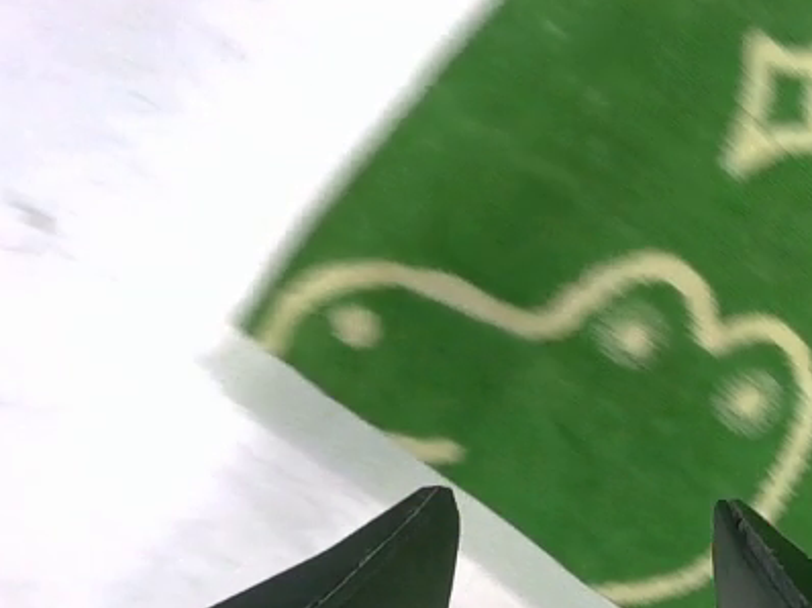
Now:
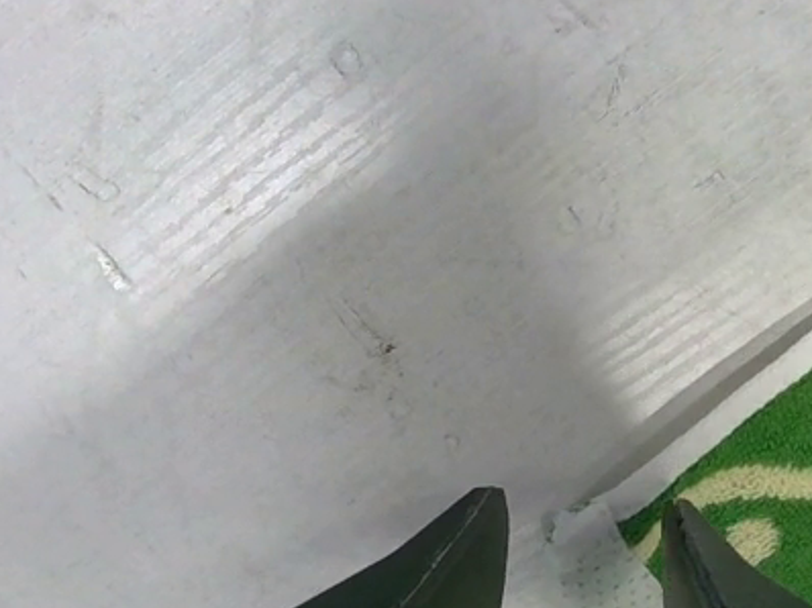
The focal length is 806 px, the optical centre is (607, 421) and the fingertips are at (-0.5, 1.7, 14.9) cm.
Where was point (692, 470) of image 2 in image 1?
[289, 276]
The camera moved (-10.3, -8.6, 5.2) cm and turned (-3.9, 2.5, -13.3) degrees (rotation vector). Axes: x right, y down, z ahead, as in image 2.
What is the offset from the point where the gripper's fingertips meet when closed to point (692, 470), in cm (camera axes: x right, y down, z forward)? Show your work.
Match in image 1: (289, 276)
Lens distortion: small
Without the rotation = (289, 276) rotated by (3.9, -2.5, 13.3) degrees = (292, 139)
Shift in x = 292 - 692 = -400 px
Pixels from centre = 292 - 607 = -315 px
Depth = (focal length * move right - pixels from centre * move ahead) / shift = (806 * (-10.3) - (-315) * 5.2) / (-400) = (-8301.8 - (-1638)) / (-400) = -6663.8 / (-400) = 16.7 cm
Right of the camera = (x - centre x) * depth / focal length = (692 - 607) * 16.7 / 806 = 1.8 cm
Down from the camera = (y - centre y) * depth / focal length = (470 - 421) * 16.7 / 806 = 1.0 cm
From the fingertips = (right, down, depth) - fingertips = (1.8, 1.0, 16.7) - (-0.5, 1.7, 14.9) = (2.3, -0.7, 1.8) cm
If I closed now, would that point be between the fingertips? no
